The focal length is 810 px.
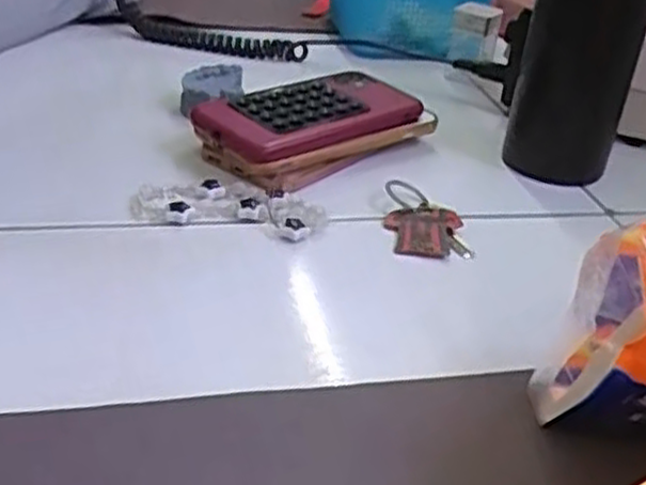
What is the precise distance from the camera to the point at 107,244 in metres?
0.445

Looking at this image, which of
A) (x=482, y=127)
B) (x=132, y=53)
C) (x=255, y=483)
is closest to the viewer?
(x=255, y=483)

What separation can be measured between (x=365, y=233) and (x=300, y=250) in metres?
0.041

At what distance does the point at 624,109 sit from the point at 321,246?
0.235 meters

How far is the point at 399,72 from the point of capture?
714mm

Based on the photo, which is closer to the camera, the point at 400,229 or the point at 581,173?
the point at 400,229

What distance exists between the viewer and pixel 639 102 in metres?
0.538

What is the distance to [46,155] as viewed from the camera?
848 millimetres

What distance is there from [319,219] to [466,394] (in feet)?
0.509

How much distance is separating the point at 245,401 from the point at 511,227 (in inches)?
8.84

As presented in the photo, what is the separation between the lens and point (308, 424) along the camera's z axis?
1.054 feet

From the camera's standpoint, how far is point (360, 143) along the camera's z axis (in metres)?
0.527

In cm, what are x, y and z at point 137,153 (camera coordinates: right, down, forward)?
(-19.3, -9.3, 84.7)

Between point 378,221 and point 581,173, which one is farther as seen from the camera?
point 581,173

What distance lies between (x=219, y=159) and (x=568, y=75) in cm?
22.9

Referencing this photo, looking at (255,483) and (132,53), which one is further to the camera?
(132,53)

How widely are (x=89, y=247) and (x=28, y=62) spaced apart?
0.345 m

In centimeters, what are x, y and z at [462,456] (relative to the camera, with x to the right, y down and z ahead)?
(5.4, 8.2, 31.1)

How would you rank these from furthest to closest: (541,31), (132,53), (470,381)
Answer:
(132,53) → (541,31) → (470,381)

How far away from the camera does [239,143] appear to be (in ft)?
1.604

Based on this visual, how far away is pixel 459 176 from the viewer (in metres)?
0.557

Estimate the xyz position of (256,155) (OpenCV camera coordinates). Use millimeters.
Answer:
(-39, -52, 482)

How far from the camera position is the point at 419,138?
0.555 m
